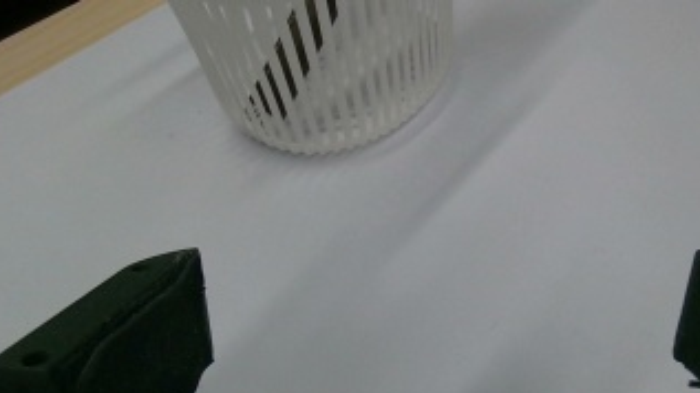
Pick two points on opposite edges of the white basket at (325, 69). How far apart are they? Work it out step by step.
Real size: about 11.1 cm
Opposite edges: (208, 77), (442, 77)
Size in pixels = 442 - 208 = 234 px
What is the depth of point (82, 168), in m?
0.236
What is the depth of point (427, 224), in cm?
20.9
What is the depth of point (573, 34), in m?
0.278
